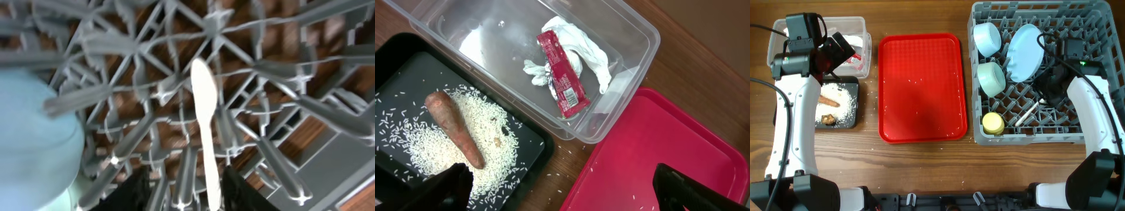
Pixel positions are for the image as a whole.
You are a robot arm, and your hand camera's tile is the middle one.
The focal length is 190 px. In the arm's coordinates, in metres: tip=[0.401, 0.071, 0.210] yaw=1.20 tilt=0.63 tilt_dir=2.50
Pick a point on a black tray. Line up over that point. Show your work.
Black tray: at (398, 53)
Where the gripper would land: (536, 146)
Offset right in the image ≈ -0.206 m
Offset up in the image ≈ 0.133 m
Image right, in the arm's axes = (cos(yaw), sin(yaw)) = (cos(1.20), sin(1.20)) = (0.362, 0.932)
Image up, in the arm's axes = (-sin(yaw), cos(yaw)) = (-0.932, 0.362)
Move = offset right × image right + offset up × image up = -0.206 × (0.362, 0.932) + 0.133 × (-0.932, 0.362) = (-0.199, -0.144) m
Target = tip + move = (0.401, 0.071) + (-0.199, -0.144) = (0.202, -0.073) m
Length of the move = √((-0.199)² + (-0.144)²) = 0.246 m
Lined up to begin with (within 0.02 m)? 0.246 ≥ 0.02, so no
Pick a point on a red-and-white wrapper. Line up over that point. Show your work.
Red-and-white wrapper: at (562, 72)
Where the gripper would land: (536, 146)
Offset right in the image ≈ 0.035 m
Offset up in the image ≈ 0.113 m
Image right, in the arm's axes = (cos(yaw), sin(yaw)) = (cos(1.20), sin(1.20)) = (0.362, 0.932)
Image up, in the arm's axes = (-sin(yaw), cos(yaw)) = (-0.932, 0.362)
Move = offset right × image right + offset up × image up = 0.035 × (0.362, 0.932) + 0.113 × (-0.932, 0.362) = (-0.093, 0.074) m
Target = tip + move = (0.401, 0.071) + (-0.093, 0.074) = (0.308, 0.145) m
Length of the move = √((-0.093)² + 0.074²) = 0.119 m
Lined up to begin with (within 0.02 m)? 0.119 ≥ 0.02, so no
